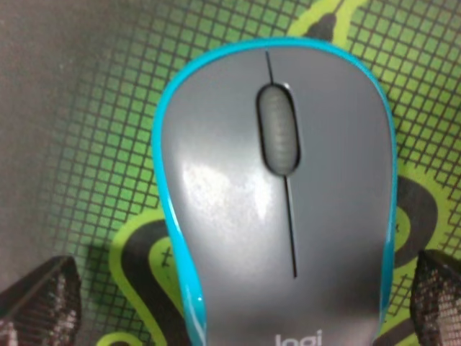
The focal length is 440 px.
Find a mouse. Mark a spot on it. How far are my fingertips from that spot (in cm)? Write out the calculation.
Where the fingertips would meet: pixel (241, 282), depth ≈ 12.0 cm
Mouse: pixel (277, 209), depth ≈ 9.6 cm
Forward = object depth - fingertip depth = 9.6 - 12.0 = -2.4 cm
Right of the fingertips ≈ 0.8 cm
Down from the fingertips ≈ -2.2 cm
Straight-line distance = √(forward² + right² + down²) = √((-2.4)² + 0.8² + (-2.2)²) = 3.4 cm
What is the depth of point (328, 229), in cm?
9.8
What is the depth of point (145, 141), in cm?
12.1
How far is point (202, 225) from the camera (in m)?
0.098
